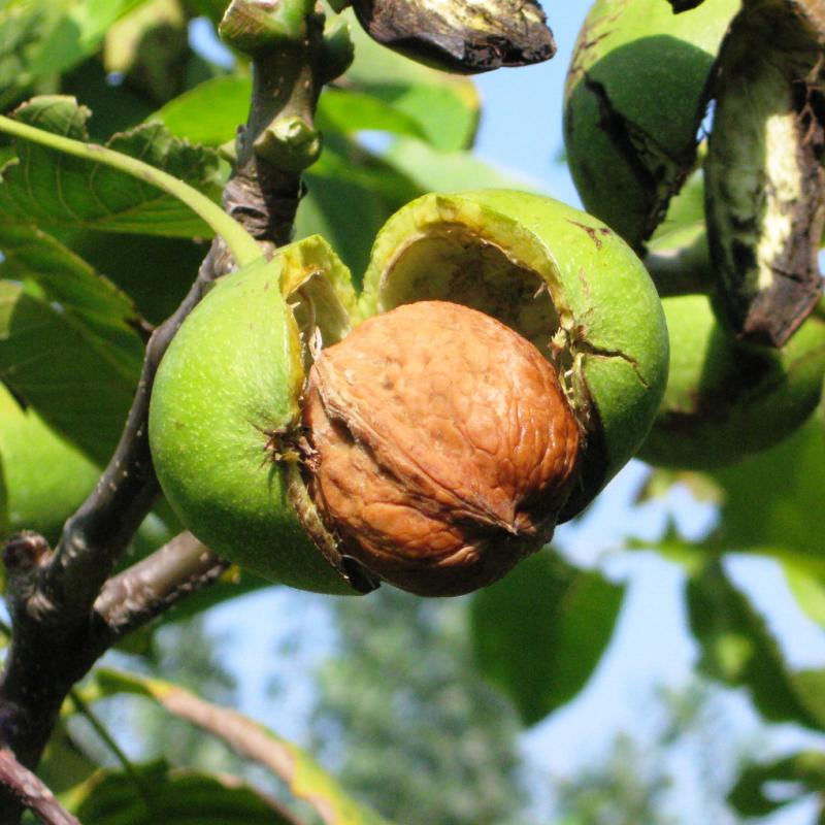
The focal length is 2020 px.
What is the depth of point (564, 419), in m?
0.257
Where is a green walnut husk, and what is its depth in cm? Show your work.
Pixel: (319, 306)
Endpoints: (154, 455), (640, 265)
Size in pixels = √((640 − 154)² + (455 − 265)²) = 522 px
True size ≈ 6.7 cm
Distance = focal length × true size / size in pixels = 2020 × 6.7 / 522 = 25.9 cm
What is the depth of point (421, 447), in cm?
25.4
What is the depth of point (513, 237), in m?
0.268
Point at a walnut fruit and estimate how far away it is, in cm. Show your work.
Pixel: (409, 396)
Endpoints: (162, 483), (661, 309)
Size in pixels = √((661 − 162)² + (483 − 309)²) = 528 px
True size ≈ 6.7 cm
Distance = focal length × true size / size in pixels = 2020 × 6.7 / 528 = 25.6 cm
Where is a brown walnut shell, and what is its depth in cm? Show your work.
Pixel: (437, 446)
Endpoints: (398, 307), (476, 586)
Size in pixels = √((476 − 398)² + (586 − 307)²) = 290 px
True size ≈ 3.6 cm
Distance = focal length × true size / size in pixels = 2020 × 3.6 / 290 = 25.1 cm
